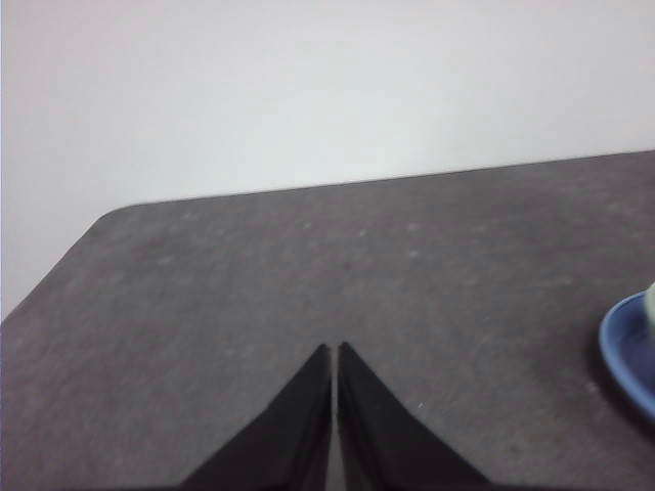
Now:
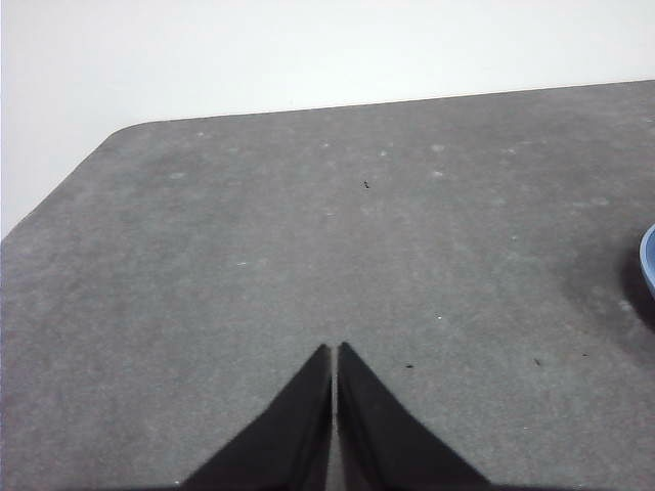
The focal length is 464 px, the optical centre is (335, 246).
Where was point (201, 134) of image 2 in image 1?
[188, 215]
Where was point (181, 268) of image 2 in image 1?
[170, 359]
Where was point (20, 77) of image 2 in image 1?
[13, 165]
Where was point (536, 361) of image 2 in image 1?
[512, 448]
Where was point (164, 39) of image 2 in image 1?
[154, 129]
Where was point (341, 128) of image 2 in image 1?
[322, 207]
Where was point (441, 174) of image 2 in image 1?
[417, 254]
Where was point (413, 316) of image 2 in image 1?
hidden
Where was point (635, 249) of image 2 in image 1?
[597, 330]
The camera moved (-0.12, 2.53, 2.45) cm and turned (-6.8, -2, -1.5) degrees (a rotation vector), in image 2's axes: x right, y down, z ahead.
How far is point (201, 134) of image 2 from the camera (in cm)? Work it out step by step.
In image 1: (188, 215)
Lens distortion: small
Without the rotation = (188, 215) rotated by (6.8, 2, 1.5) degrees = (205, 156)
Shift in y = 156 - 134 = 22 px
Pixels from centre = 156 - 246 = -90 px
Depth = (focal length × move down - pixels from centre × move ahead) / shift = (464 × 2.53 - (-90) × 2.45) / 22 = (1173.92 - (-220.5)) / 22 = 1394.42 / 22 = 63.4 cm
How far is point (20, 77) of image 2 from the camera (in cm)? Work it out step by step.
In image 1: (13, 165)
Lens distortion: small
Without the rotation = (13, 165) rotated by (6.8, 2, 1.5) degrees = (31, 101)
Shift in y = 101 - 77 = 24 px
Pixels from centre = 101 - 246 = -145 px
Depth = (focal length × move down - pixels from centre × move ahead) / shift = (464 × 2.53 - (-145) × 2.45) / 24 = (1173.92 - (-355.25)) / 24 = 1529.17 / 24 = 63.7 cm
